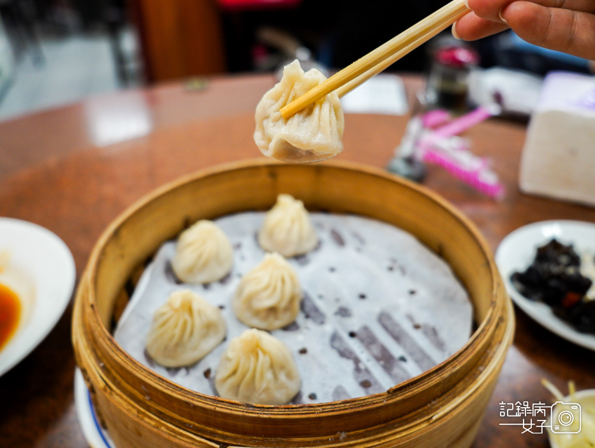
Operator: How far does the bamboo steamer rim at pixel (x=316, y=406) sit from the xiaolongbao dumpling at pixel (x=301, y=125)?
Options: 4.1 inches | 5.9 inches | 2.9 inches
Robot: 5.9 inches
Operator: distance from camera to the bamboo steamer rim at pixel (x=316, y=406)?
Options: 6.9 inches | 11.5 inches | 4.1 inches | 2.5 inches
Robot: 11.5 inches
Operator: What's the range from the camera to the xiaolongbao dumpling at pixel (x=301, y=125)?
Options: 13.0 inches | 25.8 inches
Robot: 13.0 inches
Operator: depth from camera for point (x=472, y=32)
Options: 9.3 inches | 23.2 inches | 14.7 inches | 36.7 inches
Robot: 14.7 inches
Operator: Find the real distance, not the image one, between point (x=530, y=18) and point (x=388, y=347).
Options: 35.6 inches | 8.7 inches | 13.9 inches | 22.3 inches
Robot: 8.7 inches
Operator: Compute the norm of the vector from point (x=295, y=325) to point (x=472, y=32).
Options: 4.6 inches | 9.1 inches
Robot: 9.1 inches
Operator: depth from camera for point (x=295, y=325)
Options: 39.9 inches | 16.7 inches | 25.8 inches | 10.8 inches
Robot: 16.7 inches
